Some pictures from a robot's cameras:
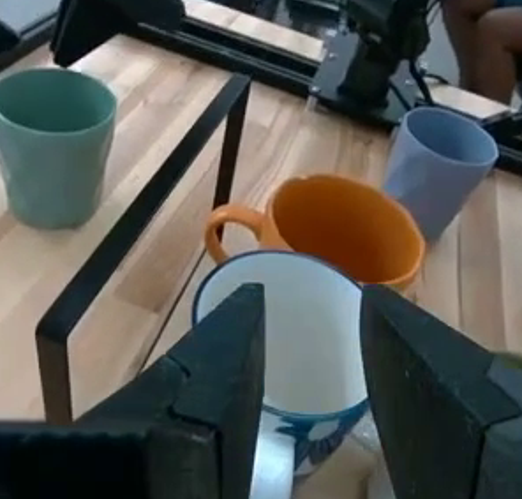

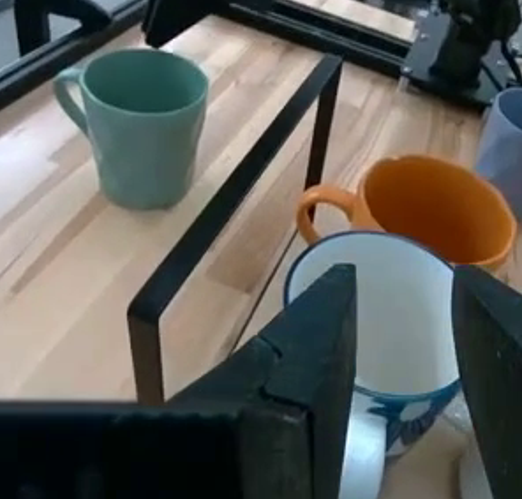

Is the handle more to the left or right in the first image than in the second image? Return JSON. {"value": "left"}
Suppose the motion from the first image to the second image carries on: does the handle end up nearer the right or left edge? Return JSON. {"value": "right"}
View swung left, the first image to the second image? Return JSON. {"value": "yes"}
